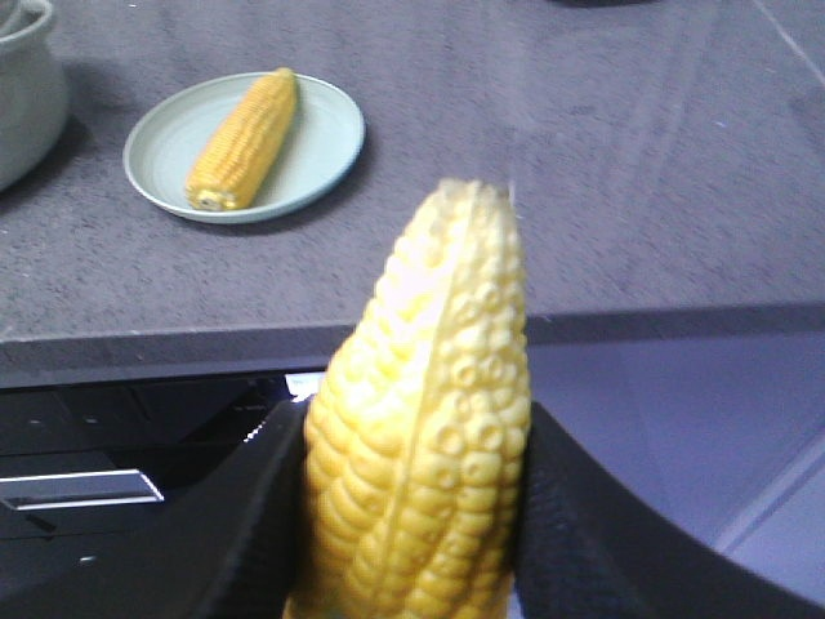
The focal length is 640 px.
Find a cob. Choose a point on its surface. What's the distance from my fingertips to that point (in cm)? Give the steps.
Where the fingertips would meet: at (414, 449), depth ≈ 12.0 cm
Cob: at (417, 428), depth ≈ 9.0 cm
Forward = object depth - fingertip depth = 9.0 - 12.0 = -3.0 cm
Right of the fingertips ≈ 0.0 cm
Down from the fingertips ≈ -1.0 cm
Distance = √(forward² + right² + down²) = √((-3.0)² + 0.0² + (-1.0)²) = 3.2 cm
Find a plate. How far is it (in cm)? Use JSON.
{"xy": [322, 145], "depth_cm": 56.3}
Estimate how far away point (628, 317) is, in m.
0.44
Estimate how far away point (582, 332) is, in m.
0.45
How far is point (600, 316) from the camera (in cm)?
44.0
